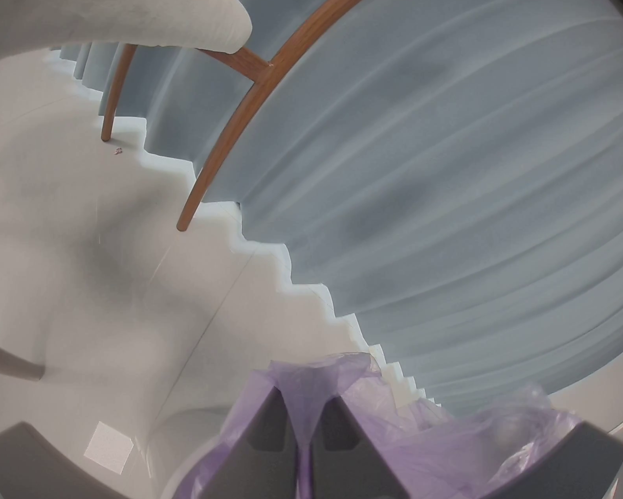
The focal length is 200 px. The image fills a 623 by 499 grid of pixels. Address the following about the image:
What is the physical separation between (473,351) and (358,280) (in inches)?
25.57

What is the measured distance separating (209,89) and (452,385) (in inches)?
59.59

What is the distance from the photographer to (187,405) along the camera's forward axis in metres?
0.274

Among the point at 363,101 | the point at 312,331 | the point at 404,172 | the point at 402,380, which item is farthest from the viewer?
the point at 402,380

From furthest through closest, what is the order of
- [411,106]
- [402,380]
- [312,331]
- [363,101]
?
[402,380] > [312,331] > [363,101] > [411,106]

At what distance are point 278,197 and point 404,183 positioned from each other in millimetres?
274

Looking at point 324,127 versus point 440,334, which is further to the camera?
point 440,334

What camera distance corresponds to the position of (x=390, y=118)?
0.963 ft

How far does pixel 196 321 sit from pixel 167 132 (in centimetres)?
44.1

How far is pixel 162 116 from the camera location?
337 millimetres

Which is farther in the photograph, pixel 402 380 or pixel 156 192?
pixel 402 380

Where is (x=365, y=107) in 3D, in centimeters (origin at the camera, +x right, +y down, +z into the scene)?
(9.8, -24.9, 31.5)

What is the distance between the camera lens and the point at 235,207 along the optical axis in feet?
1.893

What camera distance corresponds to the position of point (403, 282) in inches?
21.44

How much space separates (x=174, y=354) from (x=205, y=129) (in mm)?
479

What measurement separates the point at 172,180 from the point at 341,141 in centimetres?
45.1

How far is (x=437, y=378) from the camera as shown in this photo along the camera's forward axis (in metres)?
0.832

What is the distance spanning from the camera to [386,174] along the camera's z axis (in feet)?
1.410

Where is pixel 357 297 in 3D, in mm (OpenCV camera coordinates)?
(144, 147, 619)

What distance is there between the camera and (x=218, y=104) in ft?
1.127

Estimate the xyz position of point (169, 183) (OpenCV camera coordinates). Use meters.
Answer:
(-0.377, -0.184, 0.463)

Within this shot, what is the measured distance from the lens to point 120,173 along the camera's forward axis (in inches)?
14.10

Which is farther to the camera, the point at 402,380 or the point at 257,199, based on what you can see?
the point at 402,380
